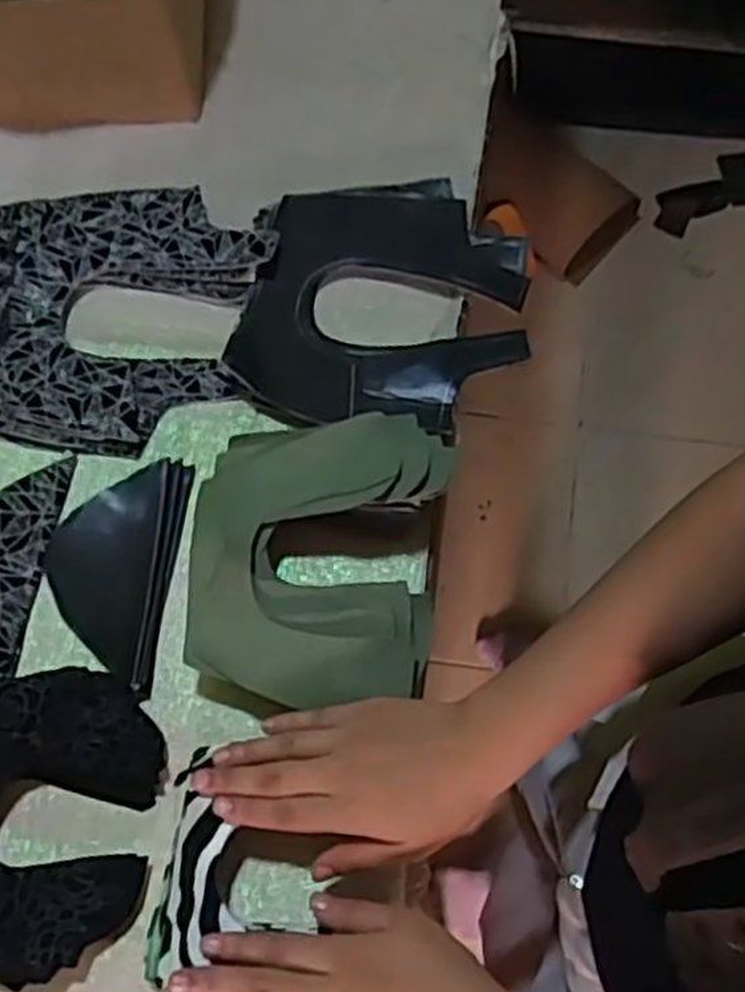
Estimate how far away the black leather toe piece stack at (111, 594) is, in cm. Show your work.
Opposite edges: (185, 464), (137, 697)
Physical span ≈ 14.7 cm
Apparent span = √((185 − 137)² + (697 − 464)²) = 238 px
Focal length ≈ 920 px
Distance from the camera = focal length × physical span / apparent span = 920 × 14.7 / 238 = 56.8 cm
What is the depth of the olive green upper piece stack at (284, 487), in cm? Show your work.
Opposite edges: (320, 426), (318, 708)
Physical span ≈ 16.9 cm
Apparent span = √((320 − 318)² + (708 − 426)²) = 282 px
Distance from the camera = focal length × physical span / apparent span = 920 × 16.9 / 282 = 55.1 cm
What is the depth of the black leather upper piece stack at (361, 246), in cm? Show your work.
Opposite edges: (223, 356), (529, 354)
Physical span ≈ 20.8 cm
Apparent span = √((529 − 223)² + (356 − 354)²) = 306 px
Distance from the camera = focal length × physical span / apparent span = 920 × 20.8 / 306 = 62.5 cm
